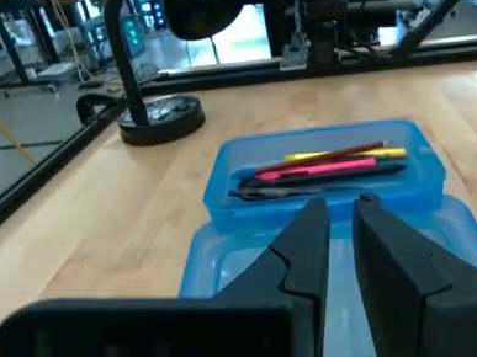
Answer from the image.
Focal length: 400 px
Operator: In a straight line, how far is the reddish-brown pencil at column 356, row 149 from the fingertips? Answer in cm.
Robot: Looks like 33.7 centimetres.
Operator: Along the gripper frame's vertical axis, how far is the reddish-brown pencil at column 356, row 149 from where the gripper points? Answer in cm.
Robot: Shift 10.5 centimetres down.
